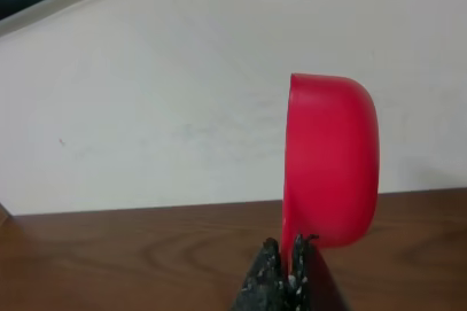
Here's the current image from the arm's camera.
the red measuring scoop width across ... 2.7 cm.
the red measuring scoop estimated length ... 5.1 cm.
